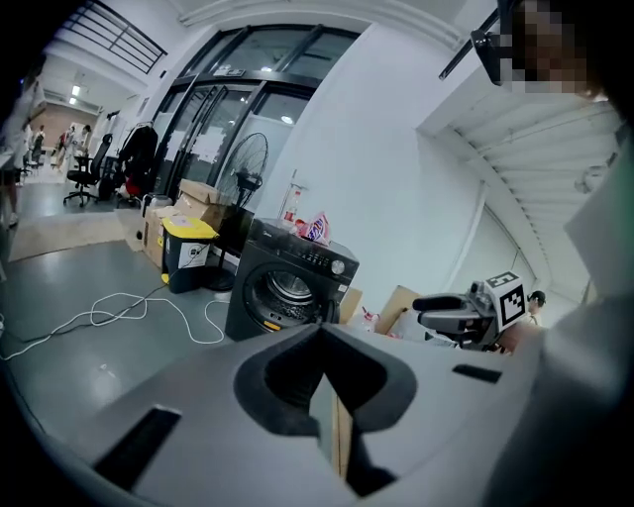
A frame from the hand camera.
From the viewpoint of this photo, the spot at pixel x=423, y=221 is 139 cm away.
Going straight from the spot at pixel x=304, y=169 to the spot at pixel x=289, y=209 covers 72 cm.
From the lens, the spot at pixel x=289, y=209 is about 91 cm away.
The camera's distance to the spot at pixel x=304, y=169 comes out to 137 cm.
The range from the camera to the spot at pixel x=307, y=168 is 137 cm.
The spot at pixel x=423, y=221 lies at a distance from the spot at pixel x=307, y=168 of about 133 cm.
